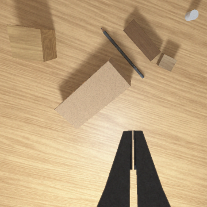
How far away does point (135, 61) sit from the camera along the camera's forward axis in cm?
35.5

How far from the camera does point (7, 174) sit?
599 mm

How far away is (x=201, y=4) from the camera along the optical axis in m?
0.280

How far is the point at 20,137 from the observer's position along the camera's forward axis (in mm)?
516

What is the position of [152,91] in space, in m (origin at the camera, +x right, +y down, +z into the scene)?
(0.131, -0.033, 0.377)

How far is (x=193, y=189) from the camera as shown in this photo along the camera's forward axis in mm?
503

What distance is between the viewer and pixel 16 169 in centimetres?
58.2

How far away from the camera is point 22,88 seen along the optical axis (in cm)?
44.1

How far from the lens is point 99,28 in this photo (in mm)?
341

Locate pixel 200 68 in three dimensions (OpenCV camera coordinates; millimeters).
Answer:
(242, -87, 330)

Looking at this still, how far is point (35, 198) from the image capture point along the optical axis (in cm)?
64.1
